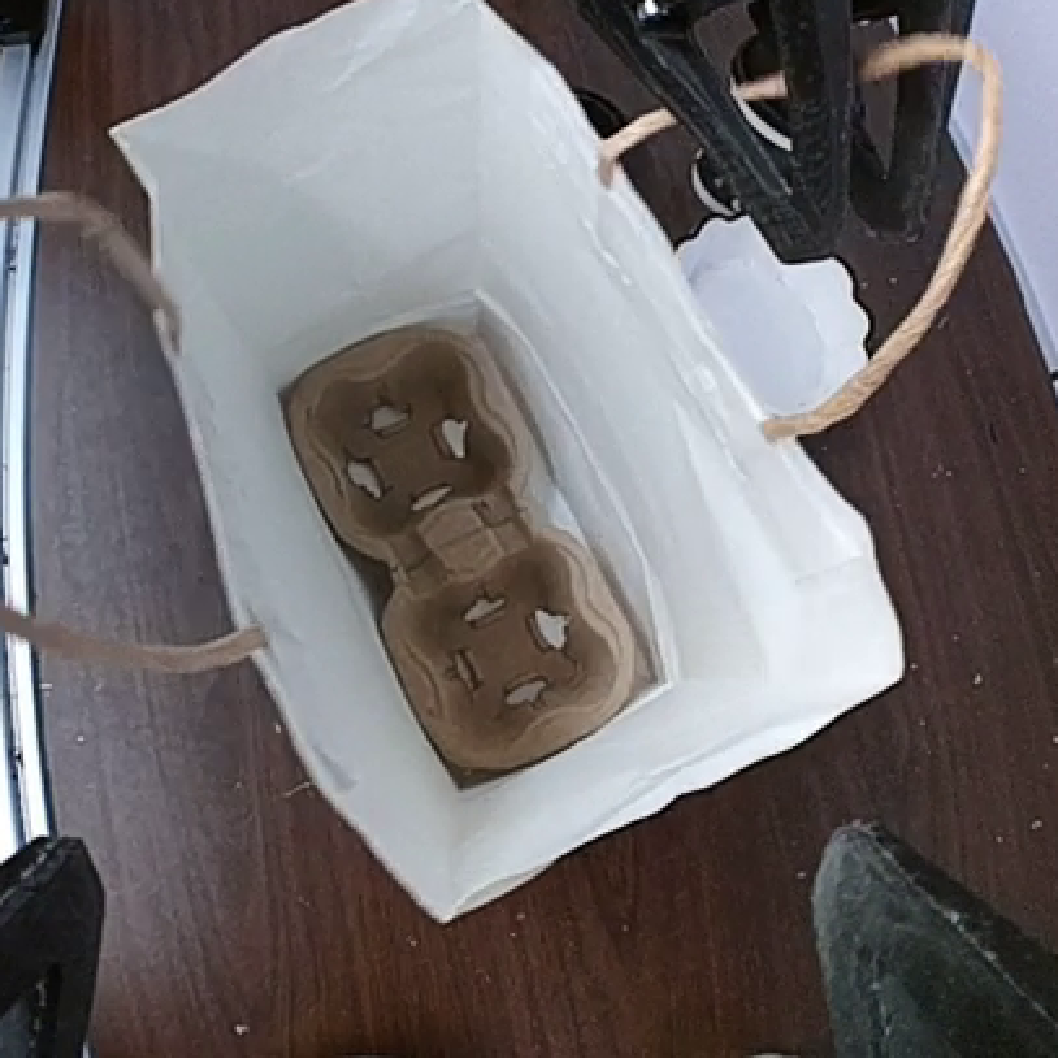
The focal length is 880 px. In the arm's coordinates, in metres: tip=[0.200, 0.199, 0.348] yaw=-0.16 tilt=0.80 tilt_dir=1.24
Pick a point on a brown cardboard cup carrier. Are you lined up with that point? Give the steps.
Brown cardboard cup carrier: at (458, 552)
Where the gripper would land, going straight down: (338, 794)
Gap right in the image: about 0.061 m
Gap up in the image: about 0.124 m
Image right, in the arm's axes = (cos(yaw), sin(yaw)) = (cos(-0.16), sin(-0.16)) = (0.987, -0.159)
Image up, in the arm's axes = (-sin(yaw), cos(yaw)) = (0.159, 0.987)
Move = gap right * image right + gap up * image up = 0.061 * (0.987, -0.159) + 0.124 * (0.159, 0.987) = (0.080, 0.113) m
New position = tip + move = (0.200, 0.199) + (0.080, 0.113) = (0.280, 0.312) m
Distance to move = sqrt(0.080^2 + 0.113^2) = 0.138 m
Lined up (within 0.02 m)? 0.138 >= 0.02, so no
